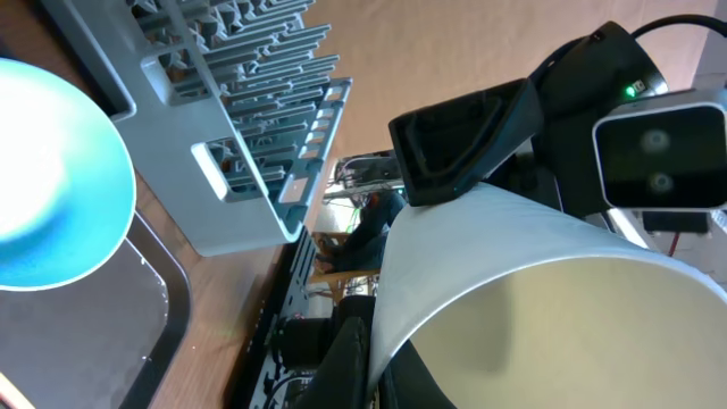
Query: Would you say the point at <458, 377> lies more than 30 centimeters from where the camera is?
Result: no
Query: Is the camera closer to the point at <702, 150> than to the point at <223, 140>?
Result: yes
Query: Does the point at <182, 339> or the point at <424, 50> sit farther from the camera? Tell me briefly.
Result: The point at <424, 50>.
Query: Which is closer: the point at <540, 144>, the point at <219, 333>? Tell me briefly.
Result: Looks like the point at <540, 144>.
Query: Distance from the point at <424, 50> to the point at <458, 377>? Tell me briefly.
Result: About 73.2 centimeters apart.
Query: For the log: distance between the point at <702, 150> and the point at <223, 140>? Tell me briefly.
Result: Looks like 28.9 centimeters.
